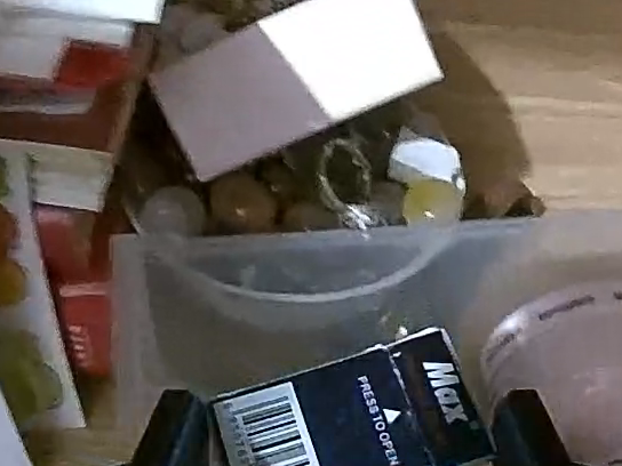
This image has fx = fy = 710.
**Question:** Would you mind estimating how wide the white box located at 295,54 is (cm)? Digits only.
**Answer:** 3.4

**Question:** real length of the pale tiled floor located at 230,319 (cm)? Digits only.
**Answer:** Not in this picture.

